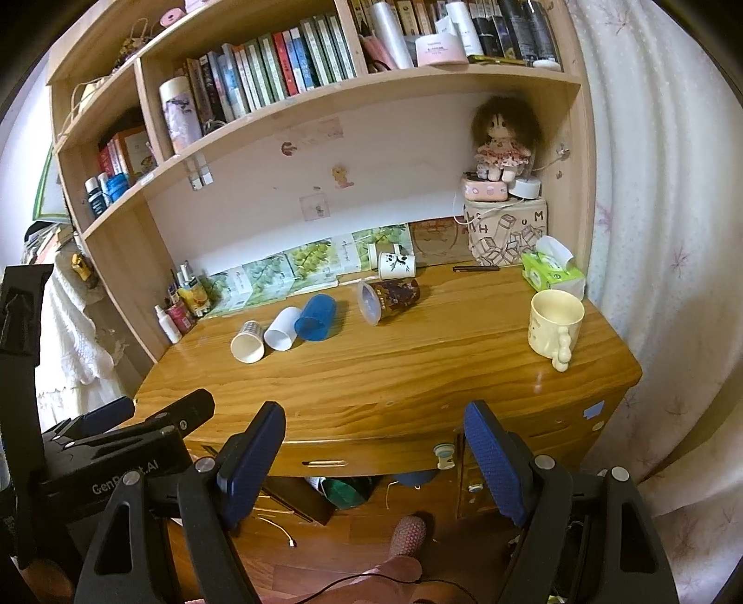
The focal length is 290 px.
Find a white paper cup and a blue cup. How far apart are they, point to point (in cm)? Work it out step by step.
White paper cup: at (279, 336), depth: about 56.4 cm
Blue cup: at (313, 324), depth: about 56.0 cm
Gap across the image: about 7.8 cm
Depth gap = 56.4 - 56.0 = 0.4 cm
Total distance = sqrt(gap across the image^2 + depth gap^2) = sqrt(7.8^2 + 0.4^2) = 7.8 cm
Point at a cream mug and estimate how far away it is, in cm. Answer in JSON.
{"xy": [556, 325], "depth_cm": 35.2}
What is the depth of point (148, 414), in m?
0.502
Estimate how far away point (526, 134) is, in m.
0.455
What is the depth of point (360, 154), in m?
0.616
